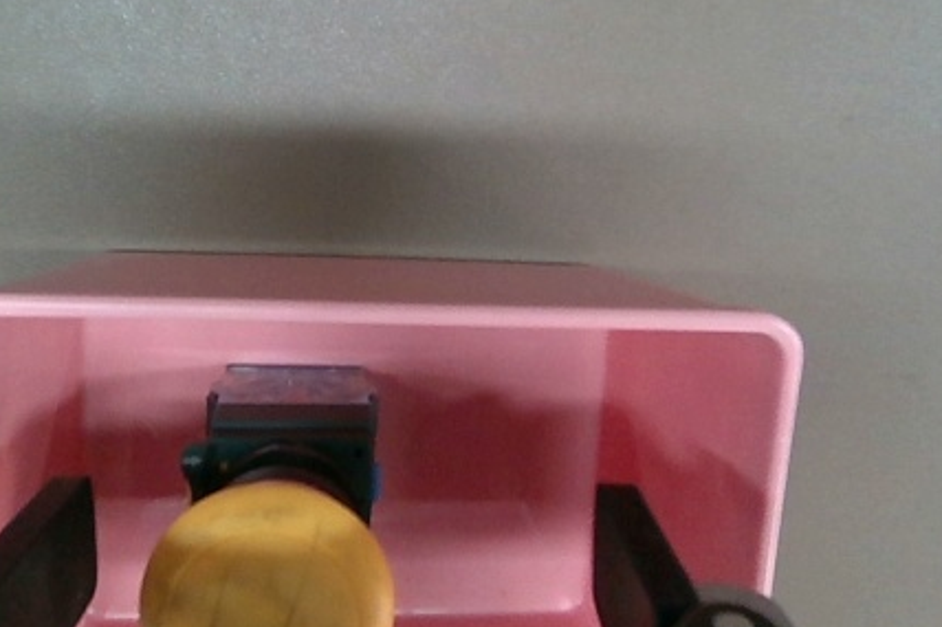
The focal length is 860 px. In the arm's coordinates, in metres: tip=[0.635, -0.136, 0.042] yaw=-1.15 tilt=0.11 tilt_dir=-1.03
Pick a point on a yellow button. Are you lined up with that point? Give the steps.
Yellow button: pixel (267, 586)
Where the gripper would land: (352, 504)
Gap right in the image: about -0.014 m
Gap up in the image: about 0.007 m, after correcting for the viewing angle (in raw pixels, the point is below the landing spot)
Image right, in the arm's axes = (cos(yaw), sin(yaw)) = (cos(-1.15), sin(-1.15)) = (0.408, -0.913)
Image up, in the arm's axes = (-sin(yaw), cos(yaw)) = (0.913, 0.408)
Move = gap right * image right + gap up * image up = -0.014 * (0.408, -0.913) + 0.007 * (0.913, 0.408) = (0.001, 0.016) m
New position = tip + move = (0.635, -0.136) + (0.001, 0.016) = (0.636, -0.120) m
Distance to move = sqrt(0.001^2 + 0.016^2) = 0.016 m
Lined up (within 0.02 m)? 0.016 < 0.02, so yes
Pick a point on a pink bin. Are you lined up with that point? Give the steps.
Pink bin: pixel (538, 383)
Where the gripper would land: (352, 504)
Gap right in the image: about 0.050 m
Gap up in the image: about 0.006 m
Image right, in the arm's axes = (cos(yaw), sin(yaw)) = (cos(-1.15), sin(-1.15)) = (0.408, -0.913)
Image up, in the arm's axes = (-sin(yaw), cos(yaw)) = (0.913, 0.408)
Move = gap right * image right + gap up * image up = 0.050 * (0.408, -0.913) + 0.006 * (0.913, 0.408) = (0.026, -0.043) m
New position = tip + move = (0.635, -0.136) + (0.026, -0.043) = (0.661, -0.179) m
Distance to move = sqrt(0.026^2 + (-0.043)^2) = 0.050 m
Lined up (within 0.02 m)? 0.050 >= 0.02, so no
